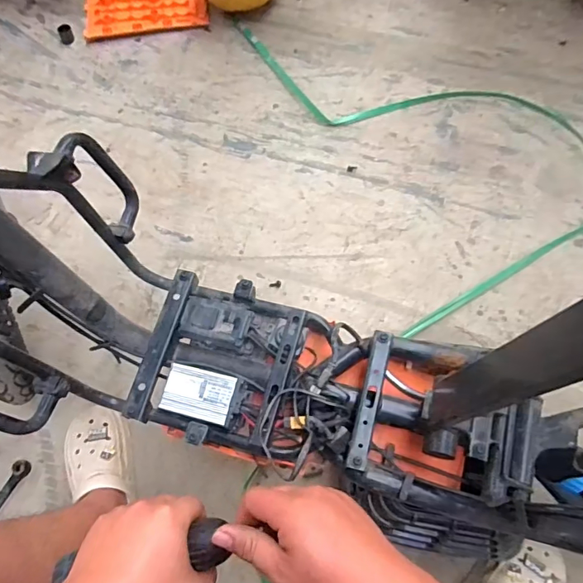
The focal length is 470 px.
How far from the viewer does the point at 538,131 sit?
120.9 centimetres

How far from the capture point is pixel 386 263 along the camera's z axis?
3.420ft

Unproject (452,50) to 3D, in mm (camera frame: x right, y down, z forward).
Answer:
(399, -601, 1308)

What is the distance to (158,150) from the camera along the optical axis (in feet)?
3.67

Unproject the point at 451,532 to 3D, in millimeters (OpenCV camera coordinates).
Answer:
(214, 326, 627)

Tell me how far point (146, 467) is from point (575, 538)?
64.5cm

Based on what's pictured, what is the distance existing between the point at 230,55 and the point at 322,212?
50.8 centimetres

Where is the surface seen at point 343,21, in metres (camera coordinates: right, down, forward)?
(0.127, -0.697, 1.323)

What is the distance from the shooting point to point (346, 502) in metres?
0.36

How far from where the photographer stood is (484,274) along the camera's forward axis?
105.0 cm

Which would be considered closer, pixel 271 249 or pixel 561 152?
pixel 271 249

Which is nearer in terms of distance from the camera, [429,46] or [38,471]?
[38,471]

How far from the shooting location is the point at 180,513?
0.35 m

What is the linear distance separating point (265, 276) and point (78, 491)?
1.813ft

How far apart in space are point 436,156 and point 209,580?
3.444 ft

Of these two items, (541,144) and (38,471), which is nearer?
(38,471)

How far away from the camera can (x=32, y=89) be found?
1168mm

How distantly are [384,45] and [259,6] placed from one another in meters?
0.33

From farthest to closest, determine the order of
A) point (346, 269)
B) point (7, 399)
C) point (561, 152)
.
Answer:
point (561, 152)
point (346, 269)
point (7, 399)

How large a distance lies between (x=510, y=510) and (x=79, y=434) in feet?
2.19

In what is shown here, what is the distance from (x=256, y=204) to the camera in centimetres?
108.0

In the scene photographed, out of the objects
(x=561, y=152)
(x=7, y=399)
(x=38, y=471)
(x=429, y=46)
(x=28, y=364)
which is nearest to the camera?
(x=28, y=364)

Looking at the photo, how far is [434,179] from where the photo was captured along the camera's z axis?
1138 millimetres
